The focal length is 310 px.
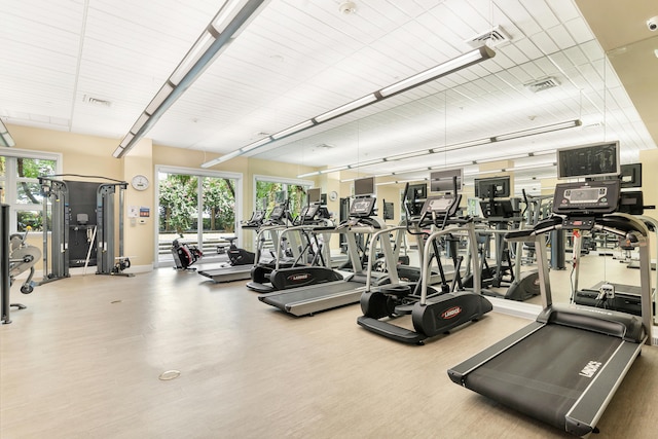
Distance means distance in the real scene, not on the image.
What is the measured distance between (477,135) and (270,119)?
492 cm

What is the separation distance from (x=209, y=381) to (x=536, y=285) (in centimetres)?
484

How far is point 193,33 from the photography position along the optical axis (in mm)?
3637

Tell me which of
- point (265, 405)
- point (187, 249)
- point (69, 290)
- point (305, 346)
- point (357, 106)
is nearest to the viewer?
point (265, 405)

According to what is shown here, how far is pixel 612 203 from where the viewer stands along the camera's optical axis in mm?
2633

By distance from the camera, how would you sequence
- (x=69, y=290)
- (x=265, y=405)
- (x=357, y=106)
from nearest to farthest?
(x=265, y=405) → (x=357, y=106) → (x=69, y=290)

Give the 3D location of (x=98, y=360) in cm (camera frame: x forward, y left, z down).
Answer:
(282, 209, 128)

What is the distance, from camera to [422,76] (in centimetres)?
362

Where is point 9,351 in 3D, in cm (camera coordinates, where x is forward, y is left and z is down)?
(299, 307, 127)

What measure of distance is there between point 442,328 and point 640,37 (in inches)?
157

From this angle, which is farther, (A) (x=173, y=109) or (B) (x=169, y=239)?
(B) (x=169, y=239)

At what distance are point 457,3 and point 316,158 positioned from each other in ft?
22.4

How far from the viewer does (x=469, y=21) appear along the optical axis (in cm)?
344

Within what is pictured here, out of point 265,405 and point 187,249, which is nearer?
point 265,405

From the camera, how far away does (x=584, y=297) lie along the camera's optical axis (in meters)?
4.18

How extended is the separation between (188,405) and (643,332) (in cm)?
378

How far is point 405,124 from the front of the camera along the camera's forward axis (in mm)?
7051

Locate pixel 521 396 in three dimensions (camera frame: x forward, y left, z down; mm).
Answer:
(1900, -1178, 1081)

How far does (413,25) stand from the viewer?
349cm

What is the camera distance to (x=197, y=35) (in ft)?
12.1

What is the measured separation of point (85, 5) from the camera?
3.16 metres

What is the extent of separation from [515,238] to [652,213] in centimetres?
340

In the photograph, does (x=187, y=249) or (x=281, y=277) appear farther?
(x=187, y=249)
